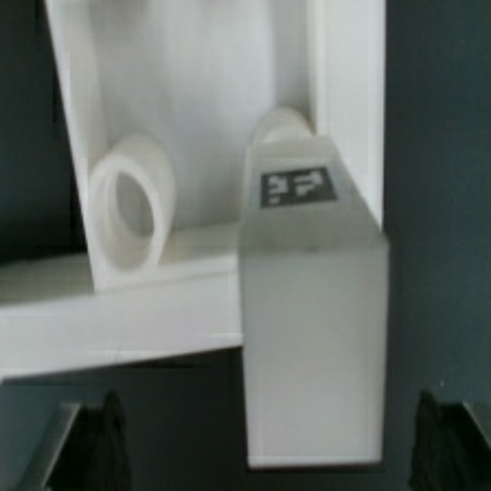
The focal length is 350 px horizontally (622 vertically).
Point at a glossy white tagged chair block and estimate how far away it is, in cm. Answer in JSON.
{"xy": [312, 307], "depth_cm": 7.4}
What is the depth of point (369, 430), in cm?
7.9
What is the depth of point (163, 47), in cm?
15.7
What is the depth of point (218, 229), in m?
0.17
